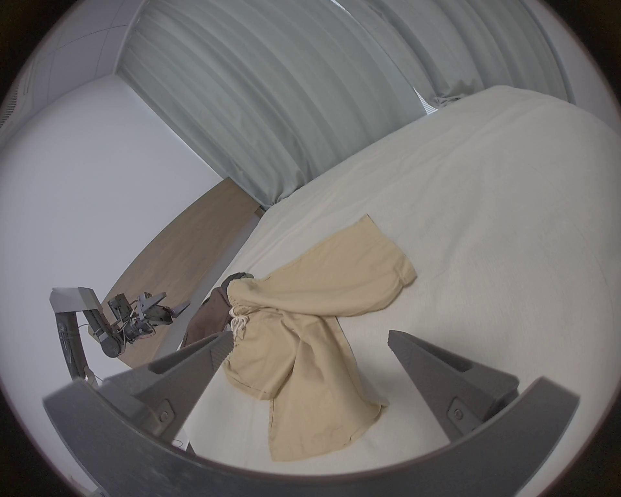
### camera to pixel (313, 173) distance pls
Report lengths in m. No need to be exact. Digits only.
1.18

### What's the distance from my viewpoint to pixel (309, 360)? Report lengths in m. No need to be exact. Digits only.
0.22

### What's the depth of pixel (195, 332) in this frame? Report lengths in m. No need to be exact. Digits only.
0.48

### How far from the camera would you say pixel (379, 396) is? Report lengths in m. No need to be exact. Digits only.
0.14

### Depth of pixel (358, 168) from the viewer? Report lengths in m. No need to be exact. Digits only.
0.70

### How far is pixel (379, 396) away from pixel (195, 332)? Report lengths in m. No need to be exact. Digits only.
0.60

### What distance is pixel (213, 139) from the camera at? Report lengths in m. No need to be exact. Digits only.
1.09

